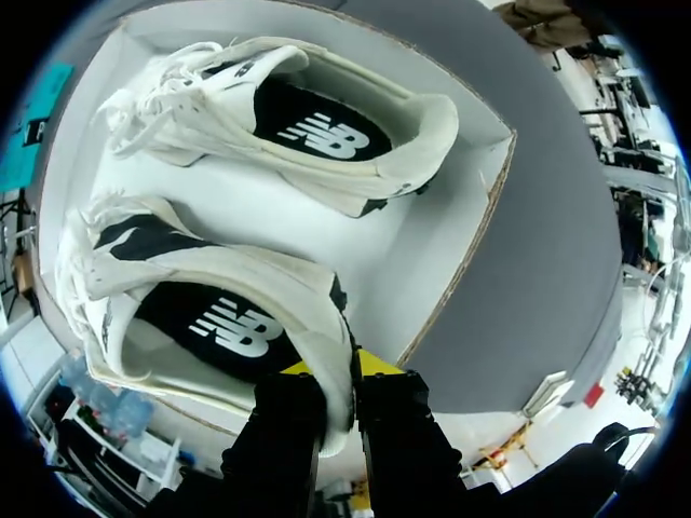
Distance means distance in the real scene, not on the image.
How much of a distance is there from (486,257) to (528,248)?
0.305 feet

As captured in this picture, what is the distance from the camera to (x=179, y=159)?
14.5cm

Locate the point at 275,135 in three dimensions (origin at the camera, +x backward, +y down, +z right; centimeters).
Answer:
(-13.4, -8.9, -4.7)

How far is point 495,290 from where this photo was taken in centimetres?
25.1

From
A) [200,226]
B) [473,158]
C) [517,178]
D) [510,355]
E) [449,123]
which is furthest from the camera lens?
[510,355]

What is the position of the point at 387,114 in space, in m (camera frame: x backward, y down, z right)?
(-0.126, -0.100, 0.028)

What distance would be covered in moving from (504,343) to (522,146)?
0.300m

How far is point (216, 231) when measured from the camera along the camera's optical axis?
0.594 feet

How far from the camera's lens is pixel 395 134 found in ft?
0.457

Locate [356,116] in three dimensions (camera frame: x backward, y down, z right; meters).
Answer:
(-0.139, -0.108, 0.009)

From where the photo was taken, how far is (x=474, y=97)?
0.292ft

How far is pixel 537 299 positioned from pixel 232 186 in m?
0.450

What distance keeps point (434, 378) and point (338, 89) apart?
344mm

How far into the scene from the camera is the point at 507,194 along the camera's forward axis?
21.8cm

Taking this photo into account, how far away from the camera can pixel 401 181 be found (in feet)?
0.330

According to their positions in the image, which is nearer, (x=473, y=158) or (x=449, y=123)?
(x=449, y=123)

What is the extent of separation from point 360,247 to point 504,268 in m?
0.200

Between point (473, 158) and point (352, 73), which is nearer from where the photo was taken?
point (352, 73)

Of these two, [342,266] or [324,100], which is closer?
[324,100]

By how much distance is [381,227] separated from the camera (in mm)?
203

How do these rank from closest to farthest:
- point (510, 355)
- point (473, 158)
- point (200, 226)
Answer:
point (473, 158), point (200, 226), point (510, 355)

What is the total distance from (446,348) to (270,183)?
27.6cm

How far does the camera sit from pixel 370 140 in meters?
0.145
